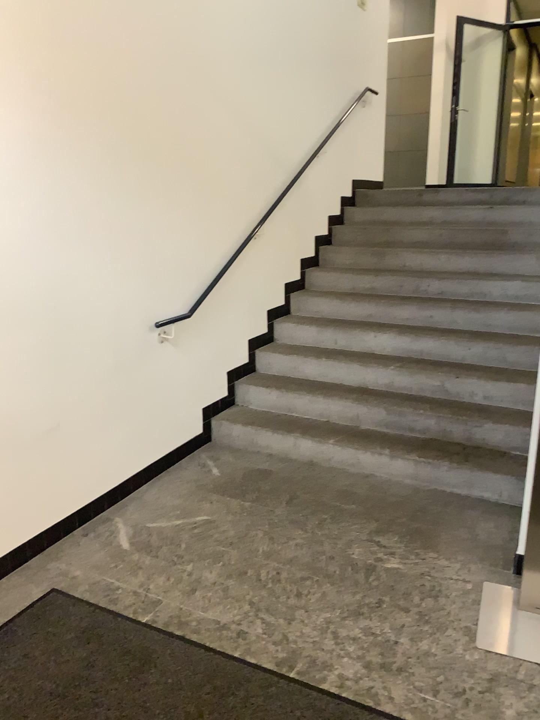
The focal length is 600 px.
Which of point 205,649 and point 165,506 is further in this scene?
point 165,506

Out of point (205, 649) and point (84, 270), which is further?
point (84, 270)

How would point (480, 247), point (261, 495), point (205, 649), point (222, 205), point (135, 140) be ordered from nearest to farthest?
point (205, 649)
point (135, 140)
point (261, 495)
point (222, 205)
point (480, 247)

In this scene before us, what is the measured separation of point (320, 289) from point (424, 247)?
100cm

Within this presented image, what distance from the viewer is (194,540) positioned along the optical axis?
276cm

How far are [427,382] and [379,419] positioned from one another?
0.41 meters

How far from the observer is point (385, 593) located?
2.37 m

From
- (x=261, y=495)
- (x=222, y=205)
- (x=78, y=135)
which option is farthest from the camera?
(x=222, y=205)

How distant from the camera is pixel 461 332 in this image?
13.3ft

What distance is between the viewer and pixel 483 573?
248 cm

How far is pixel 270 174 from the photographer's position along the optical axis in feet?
14.1

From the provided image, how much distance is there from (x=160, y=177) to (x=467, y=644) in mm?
2535

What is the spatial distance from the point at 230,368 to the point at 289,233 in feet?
4.23

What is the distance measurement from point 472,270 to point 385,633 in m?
3.15

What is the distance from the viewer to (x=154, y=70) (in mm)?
3018

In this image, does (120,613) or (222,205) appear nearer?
(120,613)

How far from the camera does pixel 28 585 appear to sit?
2428mm

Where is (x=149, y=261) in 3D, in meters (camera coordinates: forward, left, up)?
(3.14, 0.63, 0.47)

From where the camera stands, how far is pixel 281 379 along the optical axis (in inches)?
161

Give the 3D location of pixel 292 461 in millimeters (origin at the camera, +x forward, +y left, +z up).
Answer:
(3555, -140, -647)

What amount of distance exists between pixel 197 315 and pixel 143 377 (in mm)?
577

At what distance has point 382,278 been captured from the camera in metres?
4.67

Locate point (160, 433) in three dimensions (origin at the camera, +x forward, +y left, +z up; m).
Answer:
(3.44, 0.62, -0.47)
